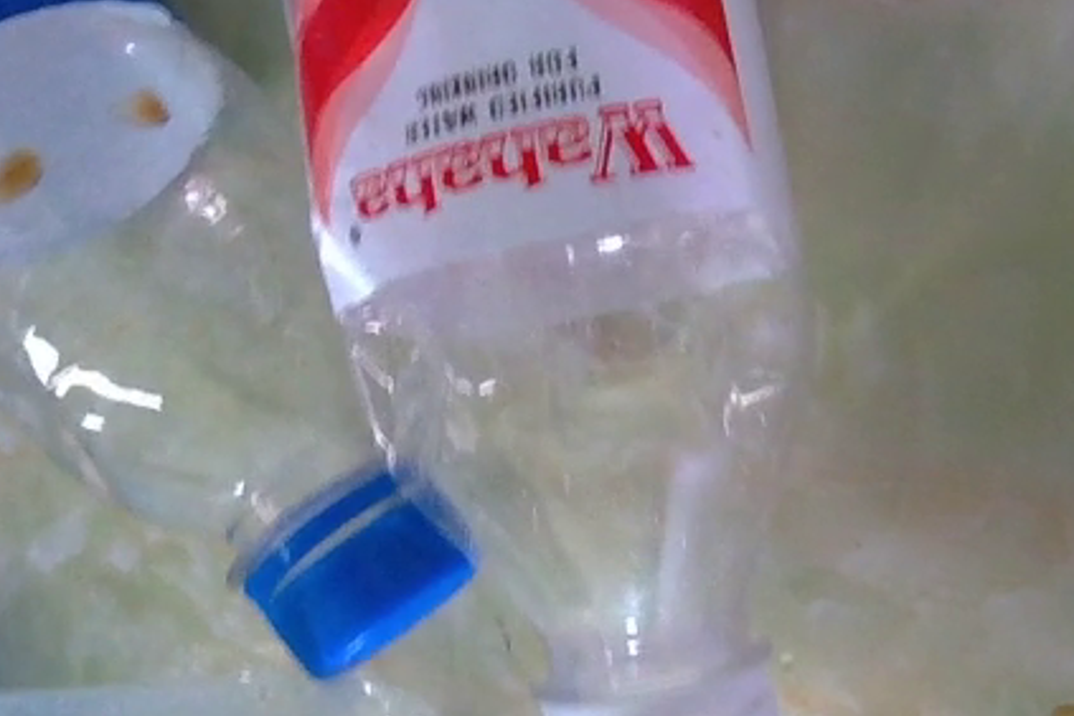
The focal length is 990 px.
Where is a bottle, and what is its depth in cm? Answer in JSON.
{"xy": [557, 237], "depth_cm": 10.9}
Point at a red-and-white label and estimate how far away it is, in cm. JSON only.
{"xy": [521, 13], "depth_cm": 11.0}
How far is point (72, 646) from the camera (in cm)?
18.8
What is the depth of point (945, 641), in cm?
16.0
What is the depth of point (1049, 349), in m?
0.159
